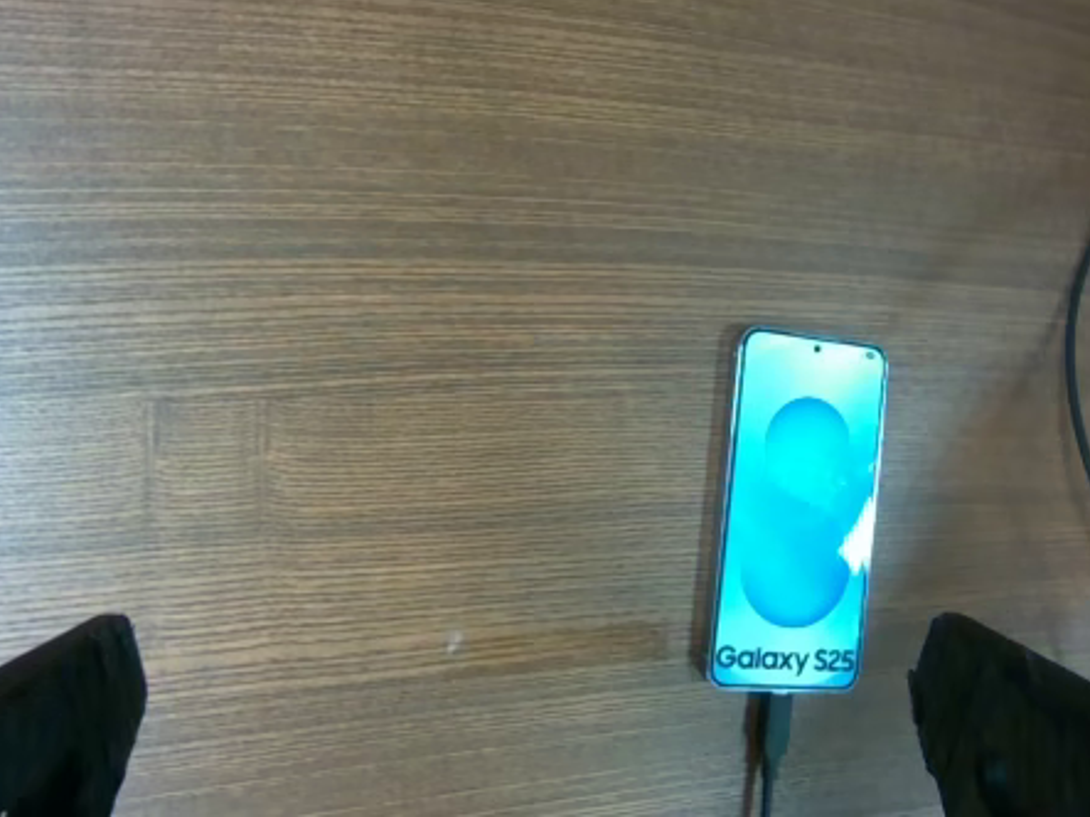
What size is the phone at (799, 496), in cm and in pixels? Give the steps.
Real size ≈ 14.5 cm
Edges: (781, 690), (814, 337)
Apparent size = sqrt((814 - 781)^2 + (690 - 337)^2) = 355 px
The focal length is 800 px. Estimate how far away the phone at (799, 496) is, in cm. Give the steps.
Distance from the camera = focal length * real size / apparent size = 800 * 14.5 / 355 = 32.7 cm
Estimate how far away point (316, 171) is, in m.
0.29
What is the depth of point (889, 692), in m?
0.35
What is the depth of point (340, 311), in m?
0.29
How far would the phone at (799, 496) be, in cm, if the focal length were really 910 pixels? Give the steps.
Distance from the camera = focal length * real size / apparent size = 910 * 14.5 / 355 = 37.2 cm
